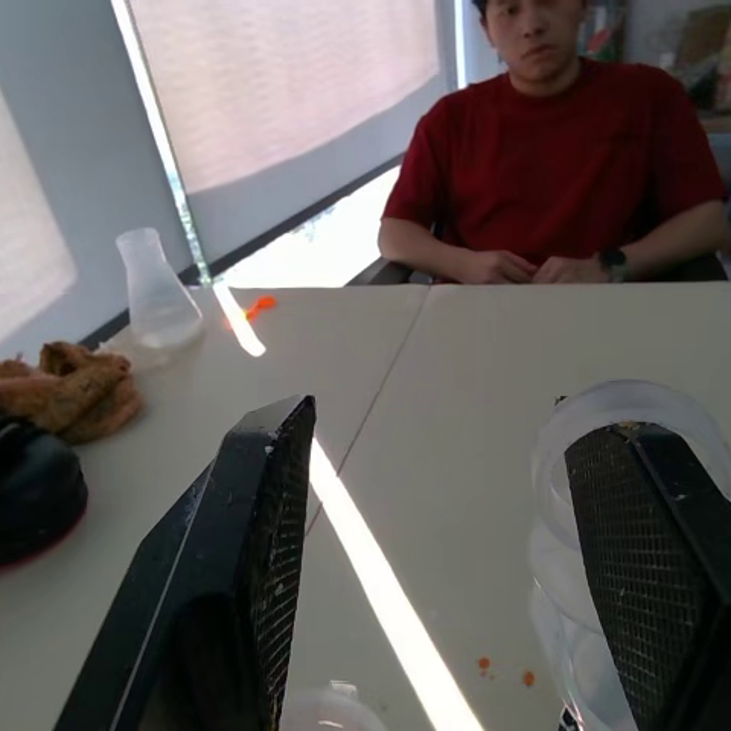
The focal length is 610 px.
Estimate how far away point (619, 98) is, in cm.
101.6
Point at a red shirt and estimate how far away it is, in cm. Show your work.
Position in the image: (614, 163)
Endpoints: (394, 191), (706, 138)
Span in the image = √((706 - 394)² + (191 - 138)²) = 316 px
Physical span ≈ 55.4 cm
Depth = focal length × physical span / span in the image = 610 × 55.4 / 316 = 106.9 cm
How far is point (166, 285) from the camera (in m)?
0.755
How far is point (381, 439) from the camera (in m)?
0.539
